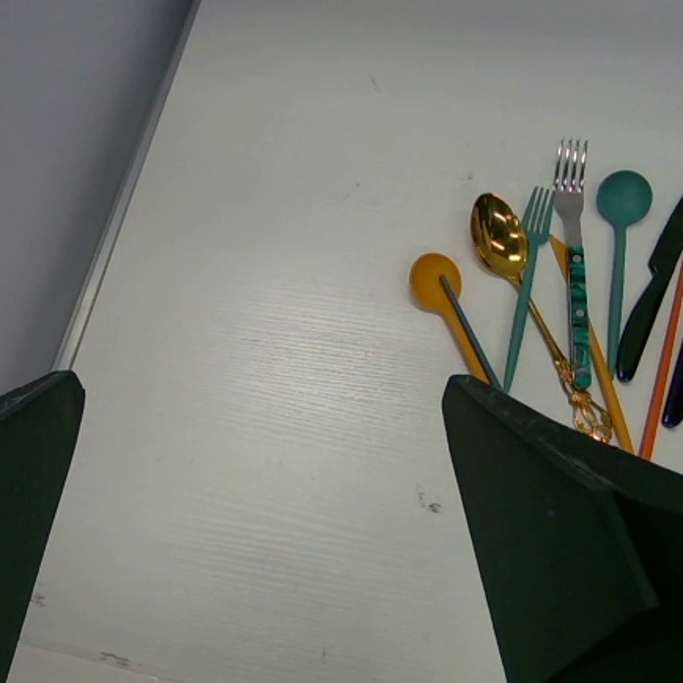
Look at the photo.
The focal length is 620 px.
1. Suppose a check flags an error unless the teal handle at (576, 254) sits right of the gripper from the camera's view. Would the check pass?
yes
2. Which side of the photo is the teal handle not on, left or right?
left
